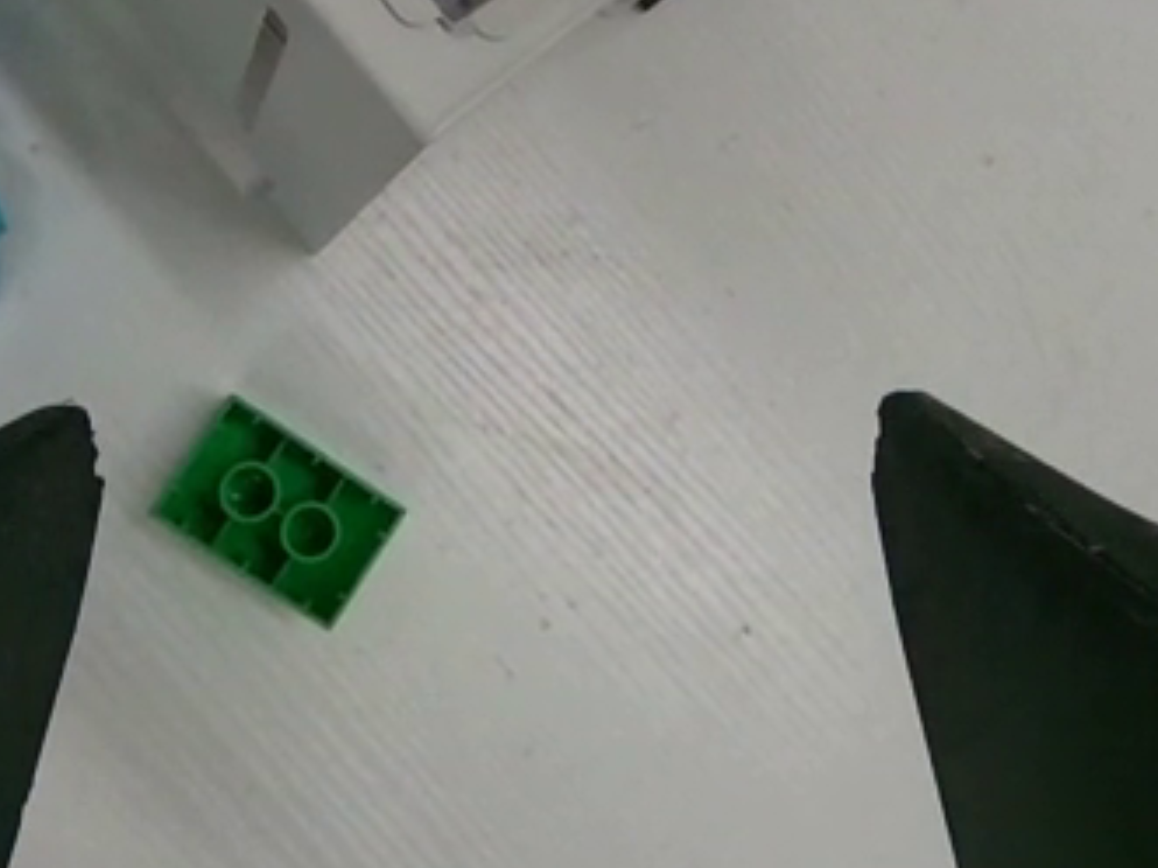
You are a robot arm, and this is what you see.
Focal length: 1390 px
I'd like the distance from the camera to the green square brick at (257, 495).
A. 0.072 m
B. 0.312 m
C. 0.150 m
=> B
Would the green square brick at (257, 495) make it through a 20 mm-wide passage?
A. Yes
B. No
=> B
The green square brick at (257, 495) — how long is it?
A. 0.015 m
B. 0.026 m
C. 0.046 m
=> C
